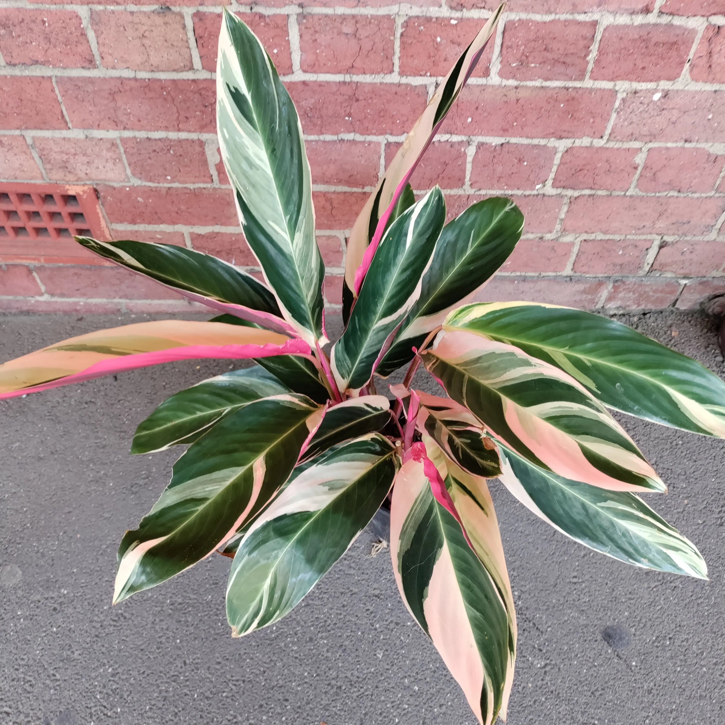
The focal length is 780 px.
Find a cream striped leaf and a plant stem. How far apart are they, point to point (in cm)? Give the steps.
Cream striped leaf: at (269, 175), depth ≈ 68.9 cm
Plant stem: at (413, 369), depth ≈ 79.8 cm
Offset in the image plane ≈ 21.8 cm
Depth offset = 79.8 - 68.9 = 10.9 cm
Distance = √(offset in the image plane² + depth offset²) = √(21.8² + 10.9²) = 24.4 cm
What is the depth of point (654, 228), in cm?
107.9
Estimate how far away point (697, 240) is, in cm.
110.2
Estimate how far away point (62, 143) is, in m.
0.96
